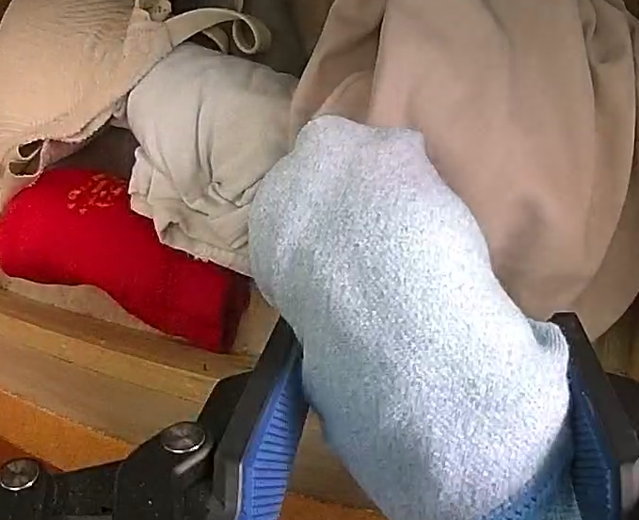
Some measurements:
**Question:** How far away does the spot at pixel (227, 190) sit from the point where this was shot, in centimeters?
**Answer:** Approximately 20.9 cm.

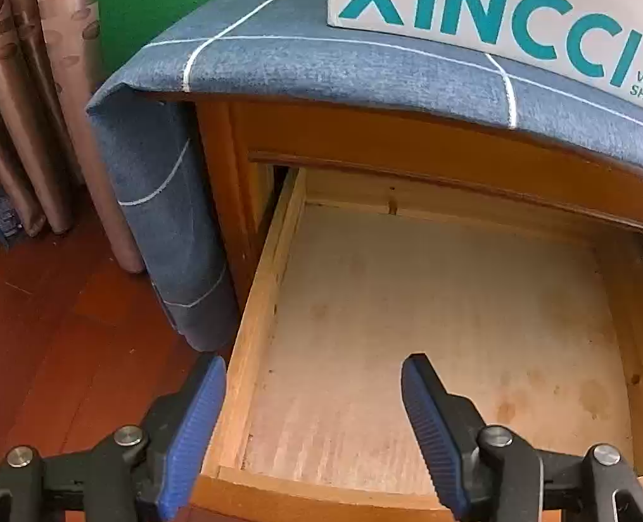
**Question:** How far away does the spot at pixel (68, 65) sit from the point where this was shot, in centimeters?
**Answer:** Approximately 33.7 cm.

